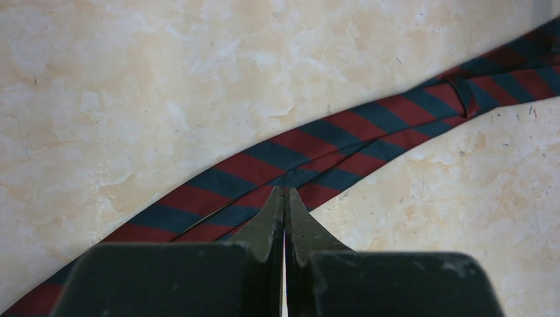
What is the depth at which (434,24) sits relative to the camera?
11.51 inches

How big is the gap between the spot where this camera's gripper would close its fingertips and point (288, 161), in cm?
10.7

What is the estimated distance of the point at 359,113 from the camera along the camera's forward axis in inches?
10.58

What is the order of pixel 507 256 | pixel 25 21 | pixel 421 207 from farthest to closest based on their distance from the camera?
1. pixel 507 256
2. pixel 421 207
3. pixel 25 21

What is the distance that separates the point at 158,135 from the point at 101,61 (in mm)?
73

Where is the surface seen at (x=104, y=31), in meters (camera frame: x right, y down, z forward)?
(-0.146, -0.103, 0.227)

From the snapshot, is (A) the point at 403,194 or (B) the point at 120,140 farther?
(A) the point at 403,194

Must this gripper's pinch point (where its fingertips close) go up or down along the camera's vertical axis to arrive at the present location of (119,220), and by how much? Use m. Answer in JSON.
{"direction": "down", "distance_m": 0.031}

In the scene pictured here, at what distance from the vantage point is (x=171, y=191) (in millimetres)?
237

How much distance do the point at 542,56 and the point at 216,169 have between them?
1.241 ft

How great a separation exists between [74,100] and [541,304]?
0.510 metres

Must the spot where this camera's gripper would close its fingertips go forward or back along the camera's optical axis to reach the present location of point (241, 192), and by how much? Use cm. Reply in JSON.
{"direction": "forward", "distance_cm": 9.8}

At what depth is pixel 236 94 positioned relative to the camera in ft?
0.818

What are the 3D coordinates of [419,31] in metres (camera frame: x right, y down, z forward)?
(0.137, -0.130, 0.288)

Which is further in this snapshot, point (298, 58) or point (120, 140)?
point (298, 58)

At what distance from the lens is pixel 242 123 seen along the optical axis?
0.250 m

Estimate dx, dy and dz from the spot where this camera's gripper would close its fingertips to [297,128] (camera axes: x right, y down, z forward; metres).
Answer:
(0.012, -0.046, 0.109)

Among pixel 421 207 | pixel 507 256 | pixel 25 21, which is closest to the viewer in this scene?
pixel 25 21

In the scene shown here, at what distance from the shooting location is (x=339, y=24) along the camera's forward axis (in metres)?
0.270

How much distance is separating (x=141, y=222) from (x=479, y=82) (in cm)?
35.2

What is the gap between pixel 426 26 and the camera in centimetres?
29.0

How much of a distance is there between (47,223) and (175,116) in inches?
5.01

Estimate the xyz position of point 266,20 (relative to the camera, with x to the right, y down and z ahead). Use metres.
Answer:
(-0.016, -0.124, 0.255)

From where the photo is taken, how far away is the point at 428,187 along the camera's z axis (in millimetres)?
289

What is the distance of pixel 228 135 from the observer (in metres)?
0.248

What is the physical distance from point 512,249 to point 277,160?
283mm
